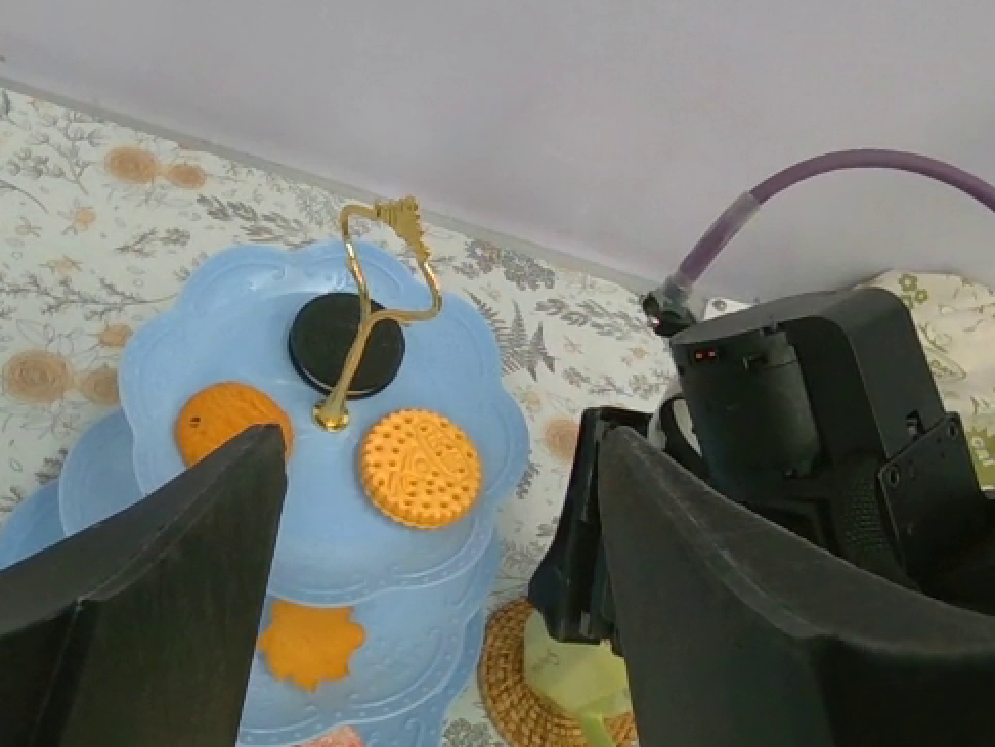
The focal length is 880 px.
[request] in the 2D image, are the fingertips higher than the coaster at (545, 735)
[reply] yes
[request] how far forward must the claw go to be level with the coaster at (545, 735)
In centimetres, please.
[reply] 6.5 centimetres
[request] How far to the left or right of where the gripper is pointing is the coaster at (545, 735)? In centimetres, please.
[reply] 5.3 centimetres right
